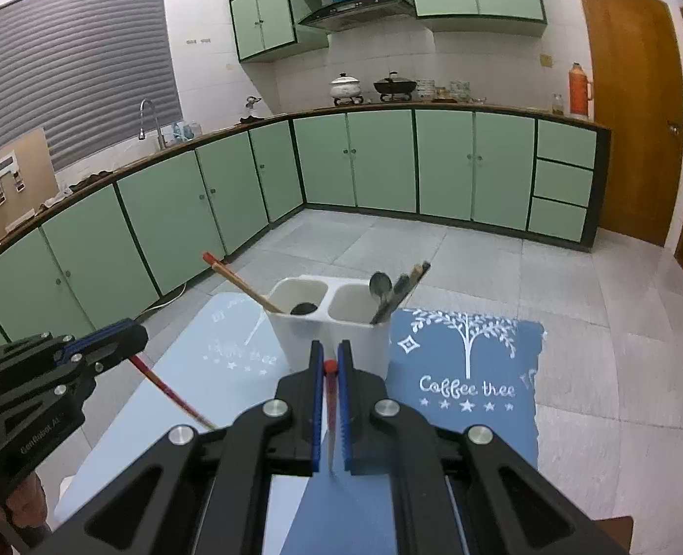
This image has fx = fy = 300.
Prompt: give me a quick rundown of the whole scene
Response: It's a kitchen with green cabinets along the walls, a tiled floor, pots on the far counter and a wooden door on the right. Up front, black grippers reach over a table with light and dark blue coverings and a white container of utensils.

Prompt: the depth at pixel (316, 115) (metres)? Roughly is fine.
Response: Maybe 1.9 m.

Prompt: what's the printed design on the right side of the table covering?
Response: It has a white leafy tree with stars and some cursive lettering on a blue background.

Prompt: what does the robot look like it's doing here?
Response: It seems to be handling chopsticks around a utensil holder, with one held upright between the front gripper's fingers.

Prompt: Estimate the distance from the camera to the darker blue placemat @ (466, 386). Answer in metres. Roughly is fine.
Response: The darker blue placemat @ (466, 386) sits about 0.4 m away.

